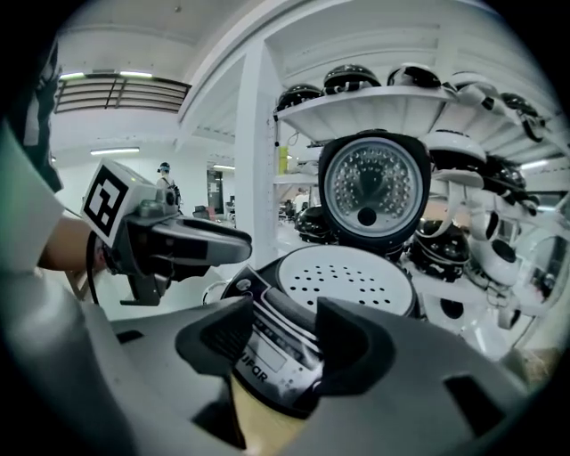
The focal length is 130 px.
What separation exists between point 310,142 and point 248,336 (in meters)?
1.422

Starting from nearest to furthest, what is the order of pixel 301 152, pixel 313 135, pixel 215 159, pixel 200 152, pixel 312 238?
1. pixel 301 152
2. pixel 312 238
3. pixel 313 135
4. pixel 200 152
5. pixel 215 159

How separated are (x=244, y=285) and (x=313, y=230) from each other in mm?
738

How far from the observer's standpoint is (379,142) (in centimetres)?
23.8

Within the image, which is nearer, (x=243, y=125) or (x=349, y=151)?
(x=349, y=151)

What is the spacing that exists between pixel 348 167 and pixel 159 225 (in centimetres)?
37.0

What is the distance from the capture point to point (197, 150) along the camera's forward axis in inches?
125.37

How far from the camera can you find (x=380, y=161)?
0.827ft

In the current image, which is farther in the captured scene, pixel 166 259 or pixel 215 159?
pixel 215 159

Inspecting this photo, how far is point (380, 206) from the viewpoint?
0.905 ft

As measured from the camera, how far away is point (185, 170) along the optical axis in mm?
3124

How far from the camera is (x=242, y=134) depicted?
2.484 ft

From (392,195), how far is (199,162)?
453.8 cm

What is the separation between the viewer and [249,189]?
0.803m

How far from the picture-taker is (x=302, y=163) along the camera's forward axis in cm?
68.9

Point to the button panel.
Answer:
(268, 353)

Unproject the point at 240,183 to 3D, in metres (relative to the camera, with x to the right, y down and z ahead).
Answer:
(-0.304, -0.298, 0.852)

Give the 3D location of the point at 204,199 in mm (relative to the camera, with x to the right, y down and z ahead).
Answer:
(-2482, -902, 3723)
